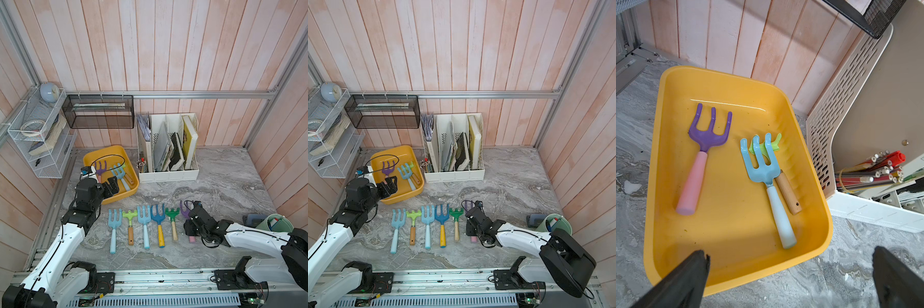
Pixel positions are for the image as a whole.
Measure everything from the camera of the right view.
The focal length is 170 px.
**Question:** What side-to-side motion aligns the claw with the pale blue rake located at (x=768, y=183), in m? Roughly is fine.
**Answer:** Left 0.04 metres.

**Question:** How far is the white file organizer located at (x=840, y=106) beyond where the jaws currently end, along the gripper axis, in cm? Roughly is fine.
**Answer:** Approximately 30 centimetres.

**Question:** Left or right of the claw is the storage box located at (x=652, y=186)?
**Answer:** Left.

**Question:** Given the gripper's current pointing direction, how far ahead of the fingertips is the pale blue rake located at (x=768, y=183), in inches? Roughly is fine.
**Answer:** Approximately 8 inches.

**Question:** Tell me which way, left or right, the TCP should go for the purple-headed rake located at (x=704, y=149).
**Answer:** Left.

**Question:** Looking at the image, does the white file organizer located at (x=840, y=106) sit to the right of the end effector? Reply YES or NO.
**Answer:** YES.

